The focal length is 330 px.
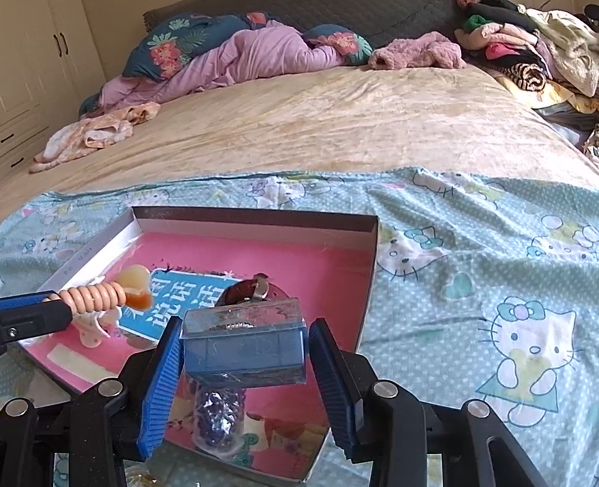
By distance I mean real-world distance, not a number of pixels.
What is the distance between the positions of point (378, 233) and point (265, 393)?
153mm

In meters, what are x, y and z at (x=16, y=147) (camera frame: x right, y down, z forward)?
(-1.977, -0.714, 1.598)

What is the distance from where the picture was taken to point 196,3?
171.4 cm

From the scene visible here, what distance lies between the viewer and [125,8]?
1868 millimetres

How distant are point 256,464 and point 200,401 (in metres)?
0.052

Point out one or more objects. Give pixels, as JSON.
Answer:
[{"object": "small clear-lidded blue plastic box", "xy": [245, 345]}]

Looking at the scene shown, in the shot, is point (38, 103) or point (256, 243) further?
point (38, 103)

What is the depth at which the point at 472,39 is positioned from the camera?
1195 millimetres

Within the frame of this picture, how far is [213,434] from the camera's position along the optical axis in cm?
14.9

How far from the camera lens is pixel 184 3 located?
173.5cm

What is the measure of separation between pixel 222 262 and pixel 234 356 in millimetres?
228

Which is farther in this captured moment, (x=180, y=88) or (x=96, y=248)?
(x=180, y=88)

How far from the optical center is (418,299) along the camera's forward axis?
24.9 cm

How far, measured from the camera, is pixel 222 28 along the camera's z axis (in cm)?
130.4

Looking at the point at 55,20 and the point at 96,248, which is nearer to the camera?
the point at 96,248

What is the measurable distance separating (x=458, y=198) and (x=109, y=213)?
493 millimetres

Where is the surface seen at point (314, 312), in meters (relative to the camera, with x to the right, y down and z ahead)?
(0.012, 0.054, 0.252)

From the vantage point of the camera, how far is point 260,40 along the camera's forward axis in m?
1.255
